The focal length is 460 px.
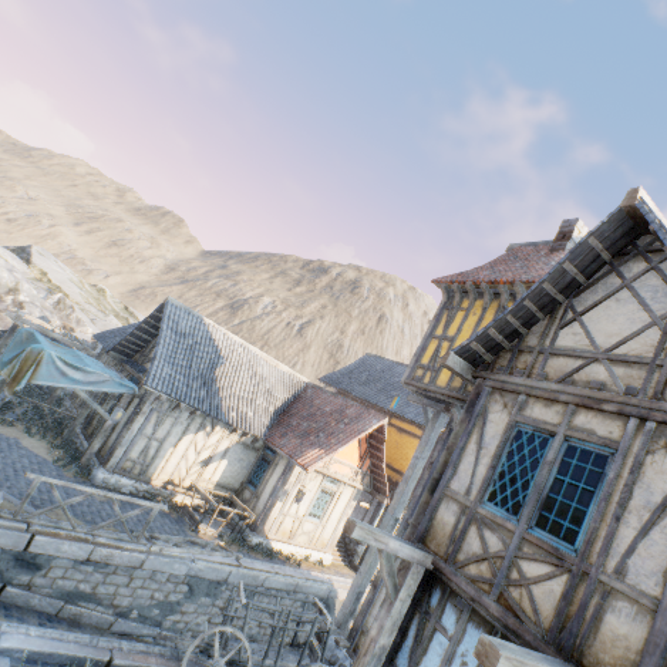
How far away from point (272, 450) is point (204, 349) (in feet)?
15.8

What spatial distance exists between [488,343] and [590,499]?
3.08m

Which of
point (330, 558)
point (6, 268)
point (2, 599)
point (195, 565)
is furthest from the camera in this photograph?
point (6, 268)

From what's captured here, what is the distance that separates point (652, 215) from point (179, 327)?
1546cm

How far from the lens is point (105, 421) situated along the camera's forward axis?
15.8 m

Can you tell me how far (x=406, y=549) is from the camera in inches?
252

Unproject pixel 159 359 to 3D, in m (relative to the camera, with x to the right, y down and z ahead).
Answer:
(-5.90, 0.90, 16.13)

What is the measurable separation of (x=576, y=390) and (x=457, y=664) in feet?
12.9

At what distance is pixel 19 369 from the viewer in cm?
1404

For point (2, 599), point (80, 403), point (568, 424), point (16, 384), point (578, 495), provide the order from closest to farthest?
1. point (578, 495)
2. point (568, 424)
3. point (2, 599)
4. point (16, 384)
5. point (80, 403)

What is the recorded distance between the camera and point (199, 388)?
16.9 m

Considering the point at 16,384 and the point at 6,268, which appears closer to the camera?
the point at 16,384

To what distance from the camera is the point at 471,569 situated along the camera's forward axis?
6.04 metres

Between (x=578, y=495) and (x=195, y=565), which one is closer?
(x=578, y=495)

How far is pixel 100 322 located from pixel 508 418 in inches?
1289

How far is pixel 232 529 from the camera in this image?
52.7 ft

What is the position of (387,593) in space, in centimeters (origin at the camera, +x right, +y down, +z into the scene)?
(80, 376, 650)

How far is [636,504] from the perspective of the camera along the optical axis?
4791mm

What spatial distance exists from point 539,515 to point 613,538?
95cm

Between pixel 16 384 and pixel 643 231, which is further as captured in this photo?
pixel 16 384

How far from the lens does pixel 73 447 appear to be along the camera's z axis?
53.9ft

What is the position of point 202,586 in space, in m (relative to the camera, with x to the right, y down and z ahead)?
(-3.71, 7.30, 13.35)

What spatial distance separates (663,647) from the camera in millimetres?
3973
